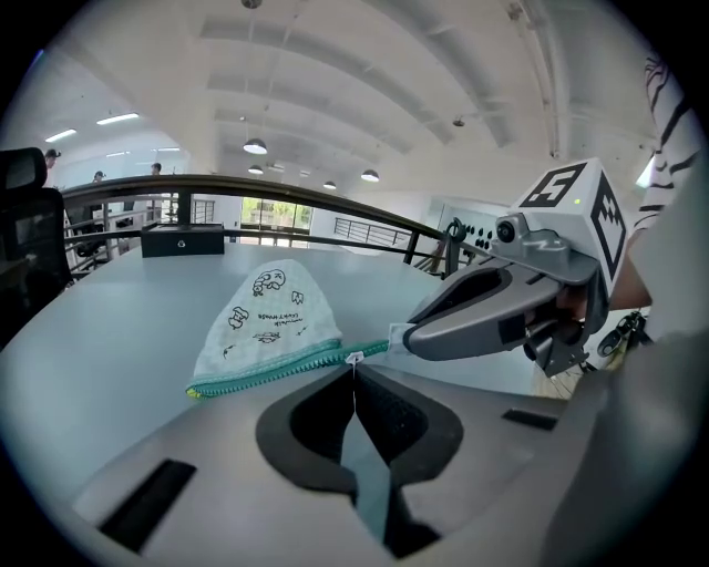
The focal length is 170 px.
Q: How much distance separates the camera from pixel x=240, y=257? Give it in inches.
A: 17.2 in
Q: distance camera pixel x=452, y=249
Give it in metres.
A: 1.146 m
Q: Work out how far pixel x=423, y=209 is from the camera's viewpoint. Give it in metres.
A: 4.803 m
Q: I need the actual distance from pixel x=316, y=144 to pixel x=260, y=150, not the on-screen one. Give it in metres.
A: 2.218 m
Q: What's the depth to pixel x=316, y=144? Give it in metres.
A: 4.316 m
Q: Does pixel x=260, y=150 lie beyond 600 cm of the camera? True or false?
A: False
